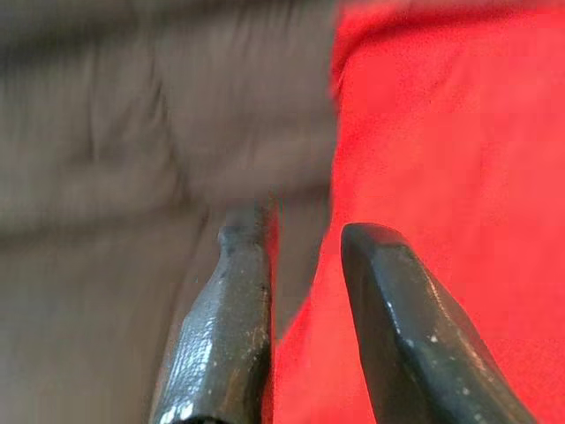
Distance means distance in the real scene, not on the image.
Please give distance of the point at (167, 170) from the point at (191, 279). Tell me briefly.
20.2 cm or so.
I'd like the distance from the camera to the point at (26, 360). Tell me briefly.
49.3 cm, roughly.
Could you check which is nearer to the camera, the point at (382, 304) or the point at (190, 265)? Tell me briefly.
The point at (382, 304), I think.
How far are the point at (190, 265) and the point at (26, 360) from each other? Tell me briefly.
Roughly 25.4 cm.
i need the depth for the point at (143, 41)
Tell me briefly.
Depth: 56.3 cm.
Looking at this photo, what's the depth of the point at (162, 59)? Tell me briefly.
Somewhere near 56.8 cm.
At what distance from the camera does the point at (167, 170) appear? Answer in a sentence.
It's roughly 64.0 cm from the lens.
How far off is the point at (191, 279) from whoever took this picture? Tell me briefly.
Somewhere near 57.5 cm.
